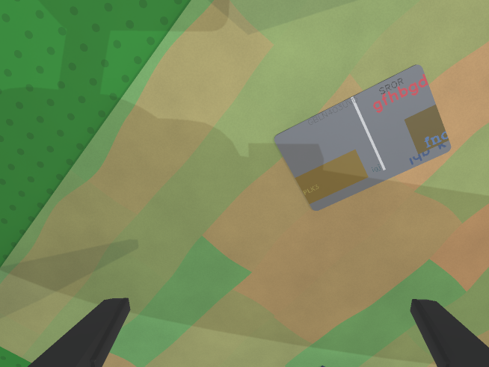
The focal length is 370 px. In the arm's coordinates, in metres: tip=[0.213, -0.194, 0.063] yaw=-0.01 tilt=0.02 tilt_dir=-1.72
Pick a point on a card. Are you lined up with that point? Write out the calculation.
Card: pixel (365, 139)
Spot straight below the gripper: (271, 169)
Gap right in the picture ≈ 0.053 m
Gap up in the picture ≈ 0.020 m
Picture right, in the arm's axes = (cos(yaw), sin(yaw)) = (cos(-0.01), sin(-0.01)) = (1.000, -0.010)
Picture up, in the arm's axes = (-sin(yaw), cos(yaw)) = (0.010, 1.000)
Move = gap right · picture right + gap up · picture up = 0.053 · (1.000, -0.010) + 0.020 · (0.010, 1.000) = (0.053, 0.019) m
Goal = tip + move = (0.213, -0.194) + (0.053, 0.019) = (0.266, -0.175) m
Distance to move = √(0.053² + 0.019²) = 0.056 m
Lined up (within 0.02 m)? 0.056 ≥ 0.02, so no
